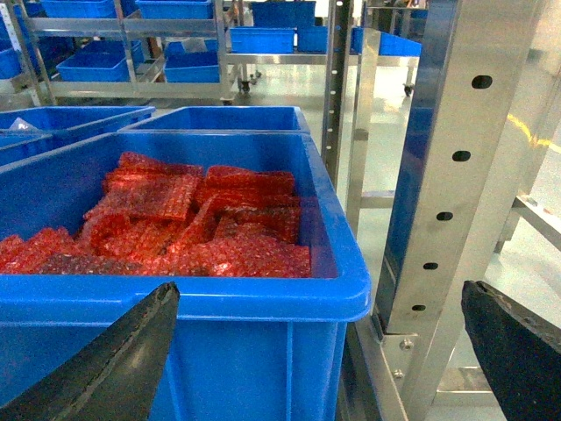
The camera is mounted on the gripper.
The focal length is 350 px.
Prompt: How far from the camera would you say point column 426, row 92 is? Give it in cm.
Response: 24.0 centimeters.

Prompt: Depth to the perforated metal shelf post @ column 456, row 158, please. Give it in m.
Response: Around 0.244 meters.

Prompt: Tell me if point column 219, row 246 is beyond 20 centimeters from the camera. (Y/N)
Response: Y

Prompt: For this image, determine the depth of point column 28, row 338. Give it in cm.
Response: That's 18.0 centimeters.

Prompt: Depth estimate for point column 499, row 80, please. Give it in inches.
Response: Estimated at 8.5 inches.

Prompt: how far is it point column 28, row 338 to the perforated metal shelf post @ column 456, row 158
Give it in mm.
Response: ~278 millimeters

